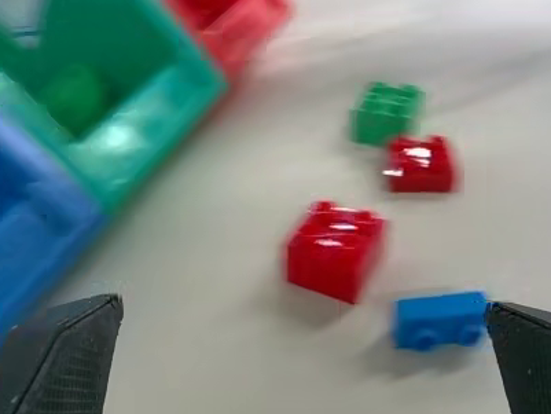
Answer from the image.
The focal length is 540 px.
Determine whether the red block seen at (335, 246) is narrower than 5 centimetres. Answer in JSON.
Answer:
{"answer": true}
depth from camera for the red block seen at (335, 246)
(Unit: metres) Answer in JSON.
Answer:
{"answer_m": 0.201}
